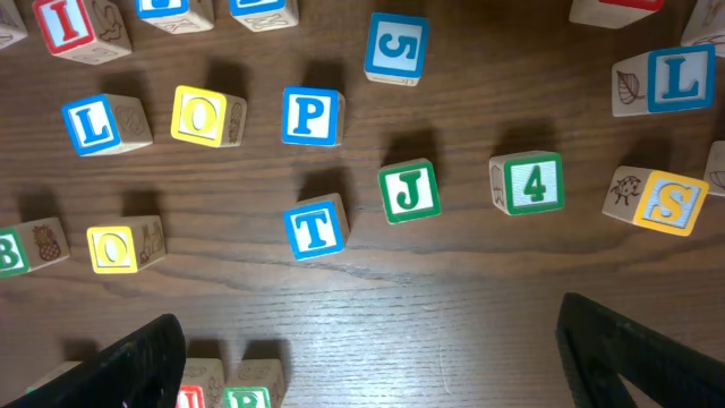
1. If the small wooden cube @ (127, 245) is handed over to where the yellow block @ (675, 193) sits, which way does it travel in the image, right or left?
Right
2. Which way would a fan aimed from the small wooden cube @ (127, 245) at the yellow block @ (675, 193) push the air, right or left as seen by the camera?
Right
